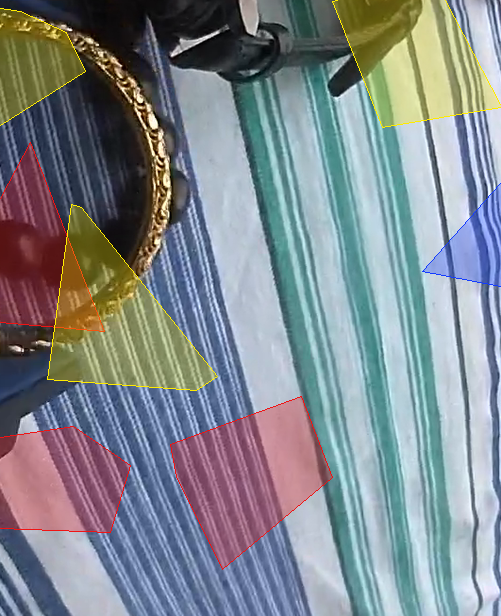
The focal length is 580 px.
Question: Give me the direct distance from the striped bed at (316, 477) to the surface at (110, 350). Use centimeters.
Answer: 8 cm

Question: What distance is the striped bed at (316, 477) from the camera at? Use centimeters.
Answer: 17 cm

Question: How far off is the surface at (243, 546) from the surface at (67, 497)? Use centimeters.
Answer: 6 cm

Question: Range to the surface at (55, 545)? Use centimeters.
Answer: 14 cm

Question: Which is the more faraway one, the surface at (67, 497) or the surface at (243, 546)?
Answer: The surface at (243, 546)

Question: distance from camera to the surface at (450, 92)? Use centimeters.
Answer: 17 cm

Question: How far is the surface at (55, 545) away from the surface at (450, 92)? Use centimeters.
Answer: 17 cm

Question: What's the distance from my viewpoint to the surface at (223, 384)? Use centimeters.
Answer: 15 cm

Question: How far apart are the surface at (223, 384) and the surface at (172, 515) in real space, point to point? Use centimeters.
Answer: 4 cm

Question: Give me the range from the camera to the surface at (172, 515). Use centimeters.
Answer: 15 cm

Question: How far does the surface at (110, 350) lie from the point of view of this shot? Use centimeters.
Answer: 13 cm

